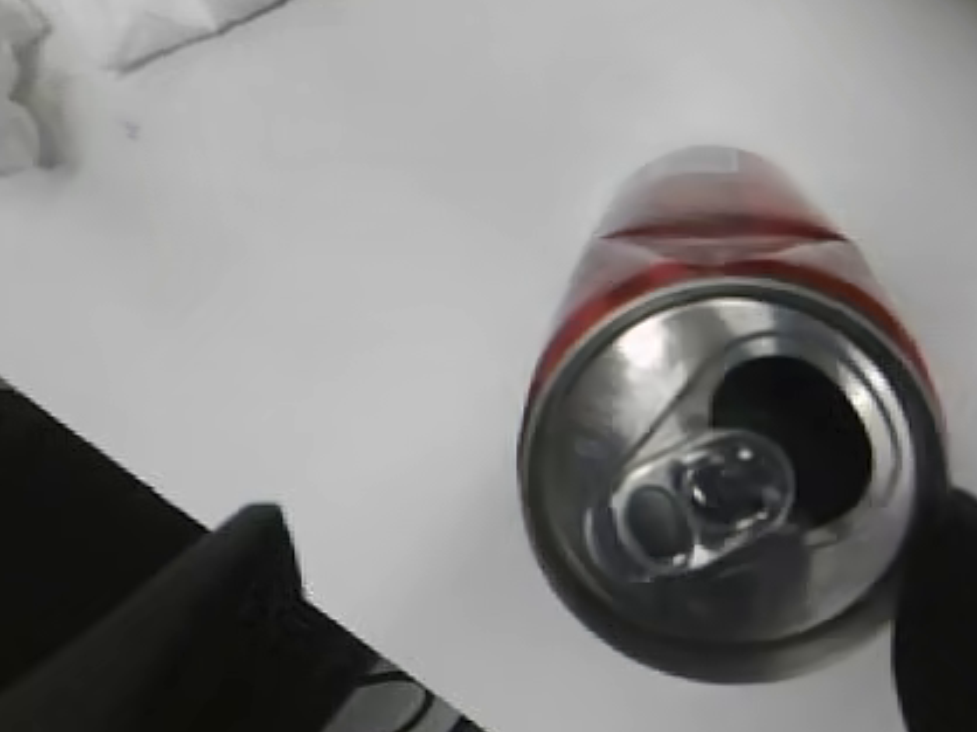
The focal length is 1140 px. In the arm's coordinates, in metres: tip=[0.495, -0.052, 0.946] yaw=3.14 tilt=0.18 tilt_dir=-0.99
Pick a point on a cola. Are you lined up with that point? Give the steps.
Cola: pixel (730, 464)
Going straight down, the gripper lands at: (618, 524)
Gap right in the picture ≈ 0.013 m
Gap up in the picture ≈ 0.008 m
Picture right, in the arm's axes = (cos(yaw), sin(yaw)) = (cos(3.14), sin(3.14)) = (-1.000, 0.002)
Picture up, in the arm's axes = (-sin(yaw), cos(yaw)) = (-0.002, -1.000)
Move = gap right · picture right + gap up · picture up = 0.013 · (-1.000, 0.002) + 0.008 · (-0.002, -1.000) = (-0.013, -0.008) m
New position = tip + move = (0.495, -0.052) + (-0.013, -0.008) = (0.482, -0.060) m
Length of the move = √((-0.013)² + (-0.008)²) = 0.015 m
Lined up (within 0.02 m)? 0.015 < 0.02, so yes
